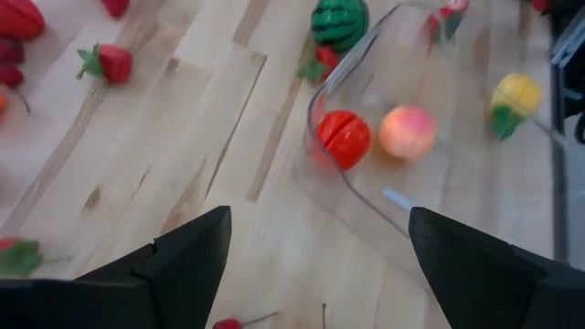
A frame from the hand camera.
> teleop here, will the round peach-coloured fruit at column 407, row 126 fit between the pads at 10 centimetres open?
Yep.
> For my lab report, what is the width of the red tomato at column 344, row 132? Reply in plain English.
A grasp on the red tomato at column 344, row 132 requires a jaw opening of about 4.9 centimetres.
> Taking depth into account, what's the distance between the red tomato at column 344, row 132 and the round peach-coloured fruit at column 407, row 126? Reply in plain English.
The direct distance between the red tomato at column 344, row 132 and the round peach-coloured fruit at column 407, row 126 works out to 7.0 centimetres.
